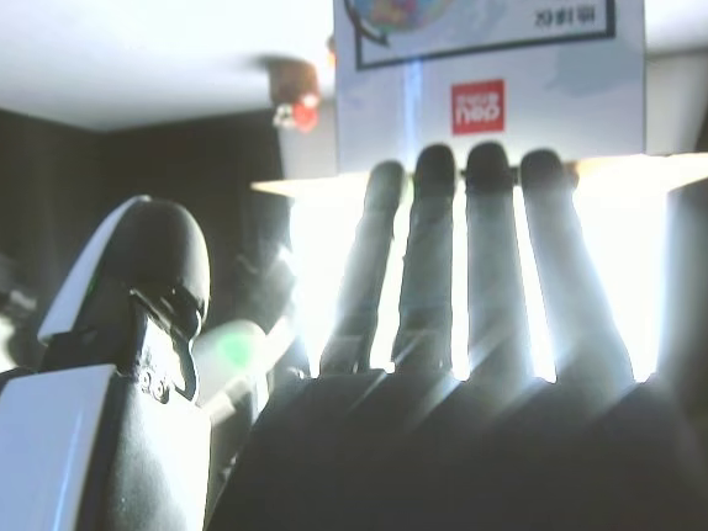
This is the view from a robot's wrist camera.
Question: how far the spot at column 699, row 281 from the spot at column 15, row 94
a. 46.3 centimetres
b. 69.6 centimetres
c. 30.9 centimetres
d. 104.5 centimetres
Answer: d. 104.5 centimetres

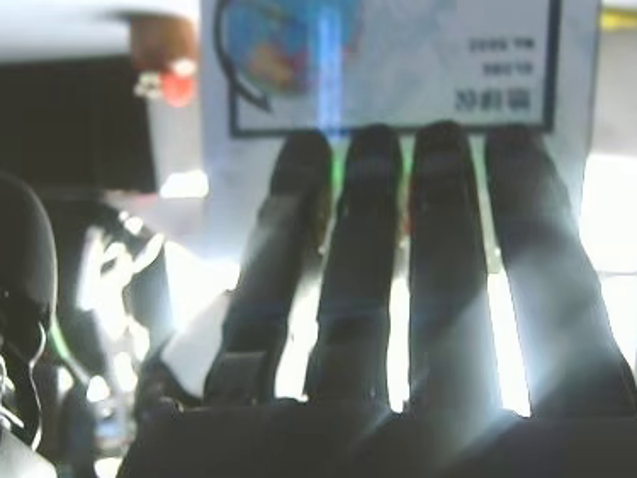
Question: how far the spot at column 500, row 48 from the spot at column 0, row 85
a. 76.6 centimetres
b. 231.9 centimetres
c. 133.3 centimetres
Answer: a. 76.6 centimetres

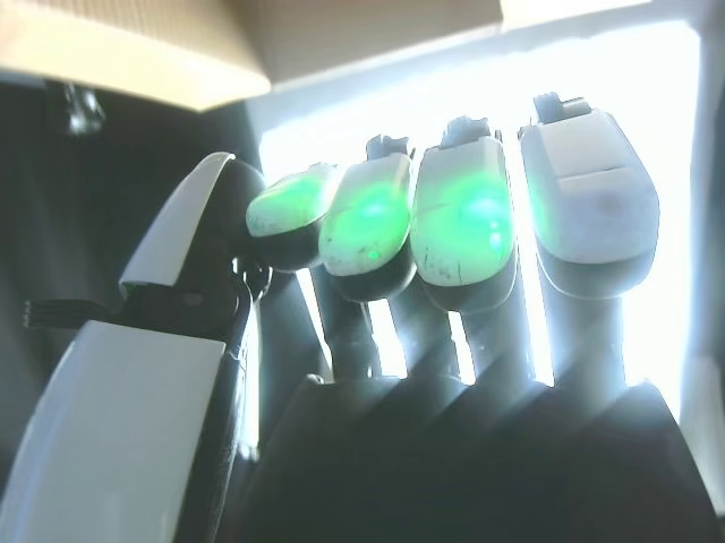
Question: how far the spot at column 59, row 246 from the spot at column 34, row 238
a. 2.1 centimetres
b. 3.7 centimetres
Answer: b. 3.7 centimetres

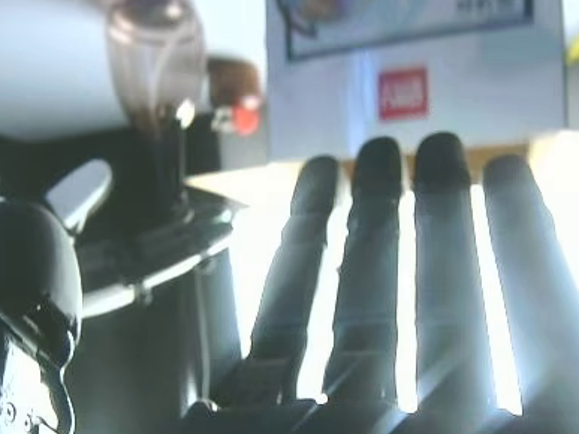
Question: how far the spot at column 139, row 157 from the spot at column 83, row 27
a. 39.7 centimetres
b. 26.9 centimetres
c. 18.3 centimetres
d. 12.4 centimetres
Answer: a. 39.7 centimetres

